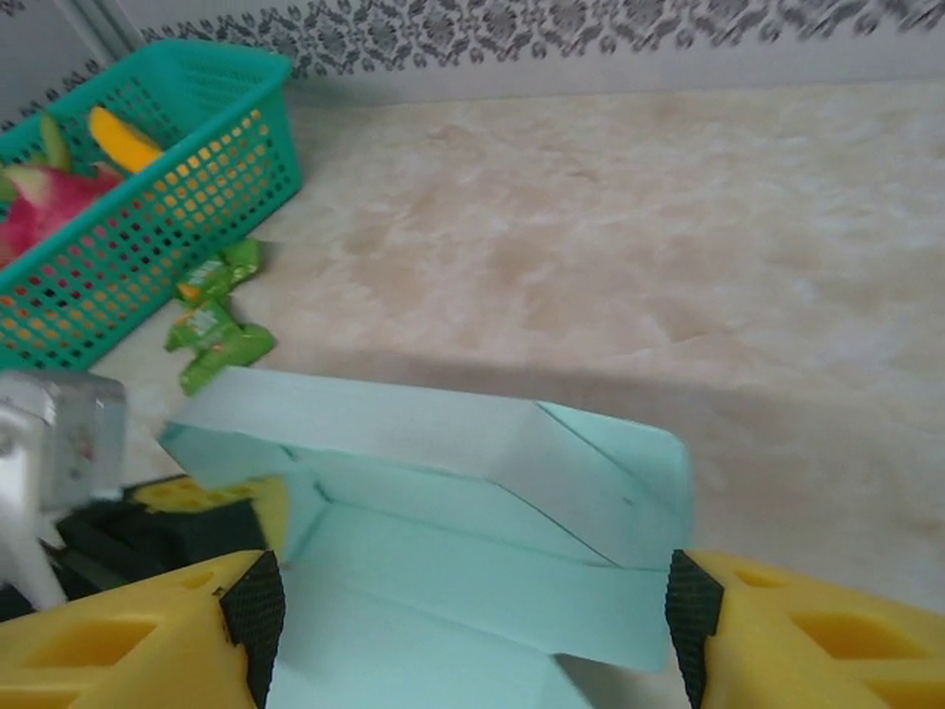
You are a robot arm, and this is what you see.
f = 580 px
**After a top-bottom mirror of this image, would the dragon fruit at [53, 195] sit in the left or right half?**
left

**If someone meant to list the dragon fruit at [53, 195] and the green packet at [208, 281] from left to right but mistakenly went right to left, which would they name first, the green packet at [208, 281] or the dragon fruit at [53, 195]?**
the green packet

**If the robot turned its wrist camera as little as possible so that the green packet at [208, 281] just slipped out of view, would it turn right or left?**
right

